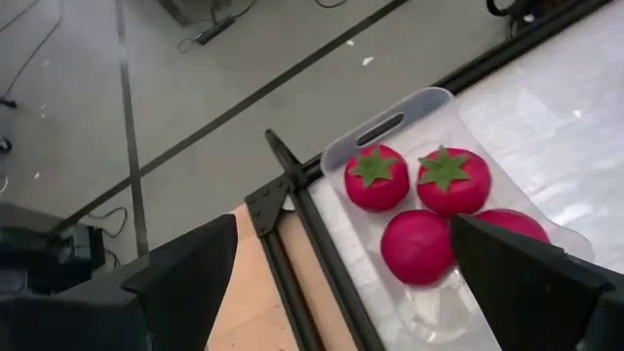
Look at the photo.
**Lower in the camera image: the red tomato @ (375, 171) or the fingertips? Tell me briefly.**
In the camera image, the fingertips appear lower than the red tomato @ (375, 171).

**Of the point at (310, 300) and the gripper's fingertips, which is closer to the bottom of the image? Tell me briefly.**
The point at (310, 300) is nearer the bottom of the image than the gripper's fingertips.

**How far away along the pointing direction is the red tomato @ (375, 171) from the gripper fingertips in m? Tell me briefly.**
Approximately 0.188 meters.

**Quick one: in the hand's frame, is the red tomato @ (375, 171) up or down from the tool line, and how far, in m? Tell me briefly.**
Shift 0.040 meters down.

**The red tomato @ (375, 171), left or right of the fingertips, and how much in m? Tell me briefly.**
It's 0.047 meters right.

